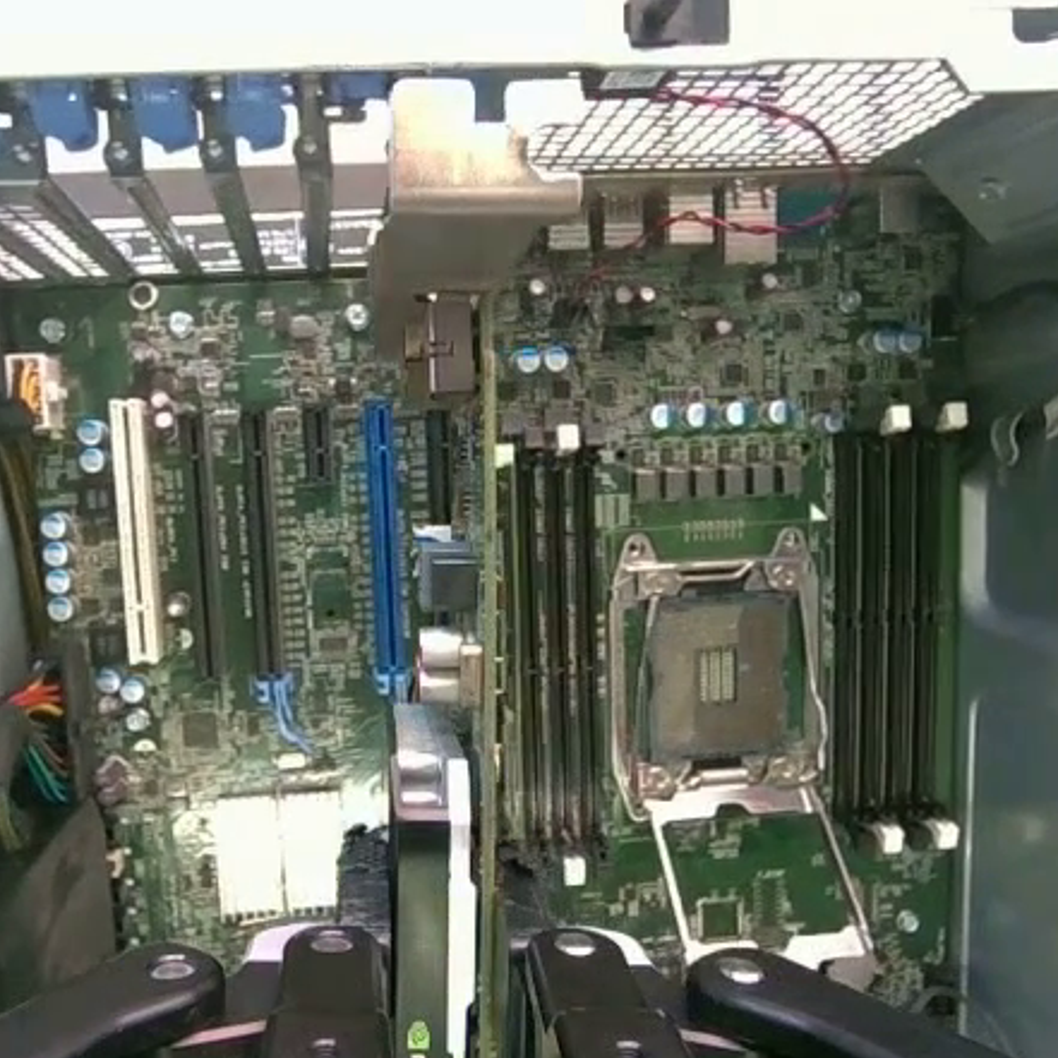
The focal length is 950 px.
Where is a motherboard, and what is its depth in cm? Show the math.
Pixel: (716, 540)
Opposite edges: (49, 599), (951, 599)
Size in the image = 951 − 49 = 902 px
Physical size ≈ 31.7 cm
Distance from the camera = focal length × physical size / size in the image = 950 × 31.7 / 902 = 33.4 cm
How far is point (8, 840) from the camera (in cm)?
25.6
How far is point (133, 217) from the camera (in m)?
0.238
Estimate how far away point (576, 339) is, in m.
0.320
